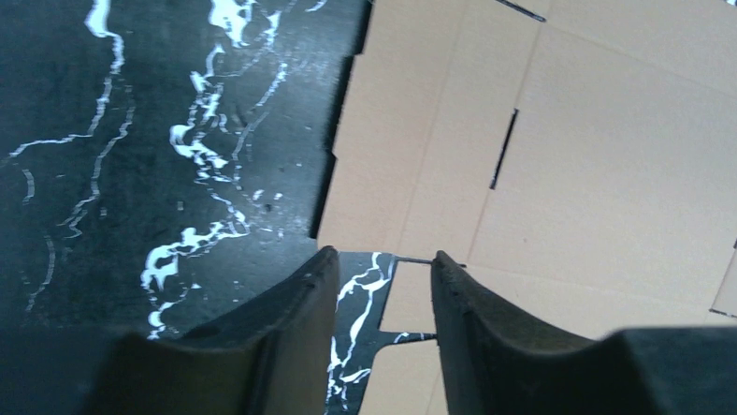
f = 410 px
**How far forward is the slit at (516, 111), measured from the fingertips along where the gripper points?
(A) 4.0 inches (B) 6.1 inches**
B

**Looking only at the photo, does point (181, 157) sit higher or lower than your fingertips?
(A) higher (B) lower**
A

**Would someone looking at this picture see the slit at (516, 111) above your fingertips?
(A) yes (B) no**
A

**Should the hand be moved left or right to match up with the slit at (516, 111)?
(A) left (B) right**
B

